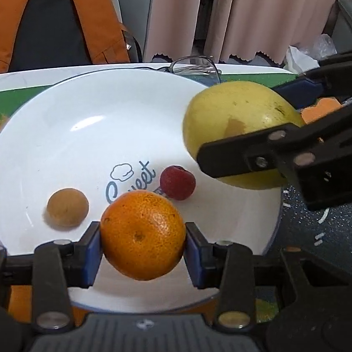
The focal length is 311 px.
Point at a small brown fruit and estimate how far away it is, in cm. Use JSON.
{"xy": [67, 207], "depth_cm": 19.5}
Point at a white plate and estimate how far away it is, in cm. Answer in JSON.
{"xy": [64, 136], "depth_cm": 24.9}
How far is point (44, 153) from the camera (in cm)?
23.3
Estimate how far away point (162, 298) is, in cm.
15.4
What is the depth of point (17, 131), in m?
0.223
